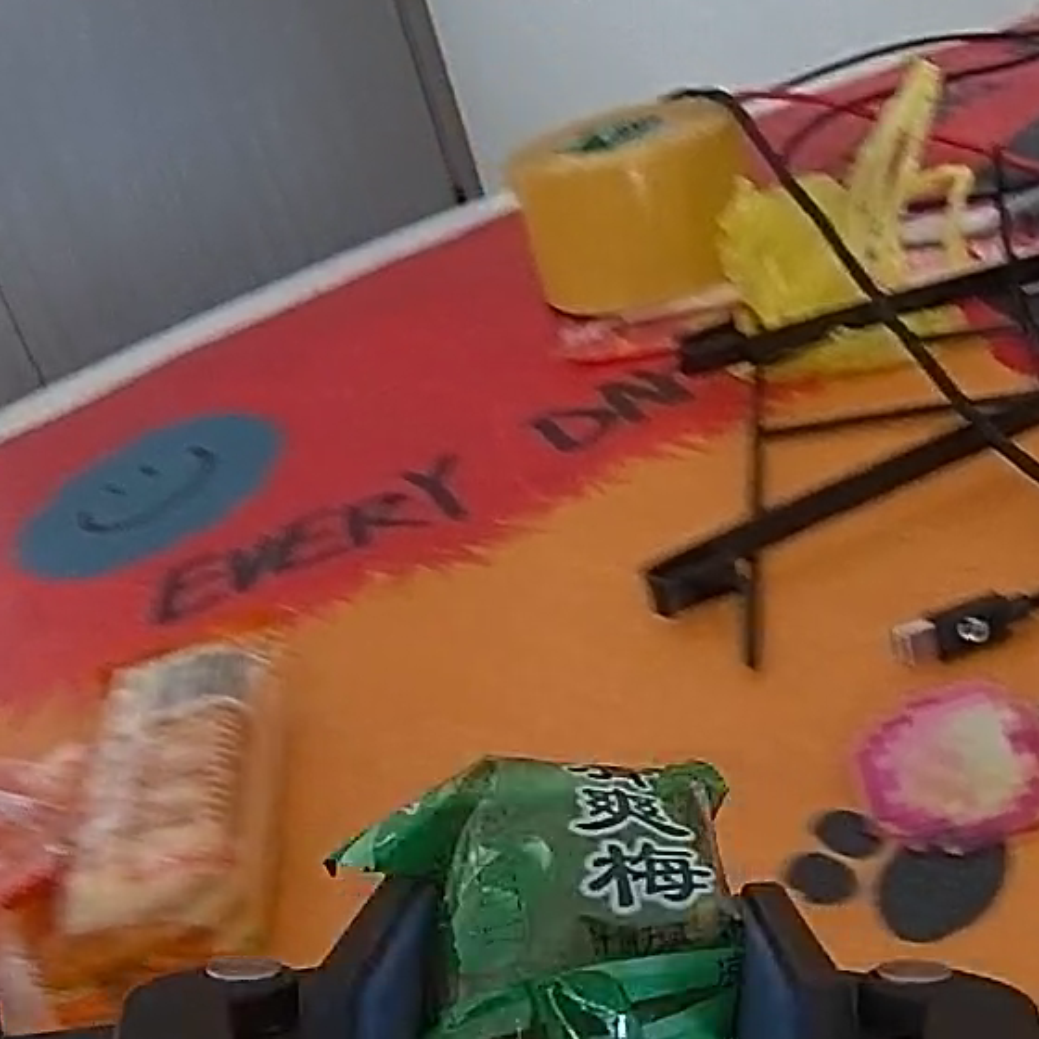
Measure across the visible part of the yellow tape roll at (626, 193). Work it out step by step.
Physical size: about 7.2 cm
Edges: (530, 241), (737, 177)
Size in pixels = sqrt((737 - 530)^2 + (241 - 177)^2) = 217 px
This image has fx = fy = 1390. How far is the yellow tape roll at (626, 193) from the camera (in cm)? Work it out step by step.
Distance from the camera = focal length * physical size / size in pixels = 1390 * 7.2 / 217 = 46.1 cm
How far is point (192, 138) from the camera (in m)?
1.849
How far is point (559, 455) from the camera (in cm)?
38.8
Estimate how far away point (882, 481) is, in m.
0.320
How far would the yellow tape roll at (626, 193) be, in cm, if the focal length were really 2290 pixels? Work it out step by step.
Distance from the camera = focal length * physical size / size in pixels = 2290 * 7.2 / 217 = 76.0 cm
